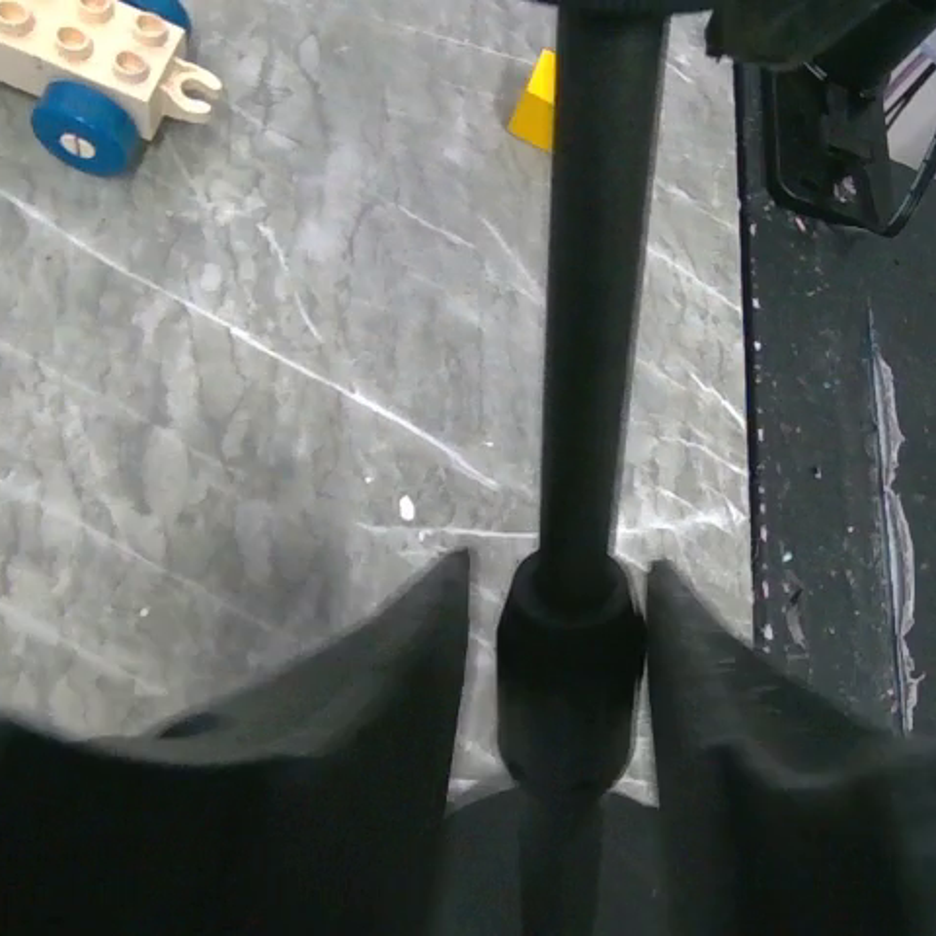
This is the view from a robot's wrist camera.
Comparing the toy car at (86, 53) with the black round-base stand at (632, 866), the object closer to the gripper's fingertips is the black round-base stand.
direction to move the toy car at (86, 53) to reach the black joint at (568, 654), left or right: right
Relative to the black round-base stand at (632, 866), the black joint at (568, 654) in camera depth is closer.
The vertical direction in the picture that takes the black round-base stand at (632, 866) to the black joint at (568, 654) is up.
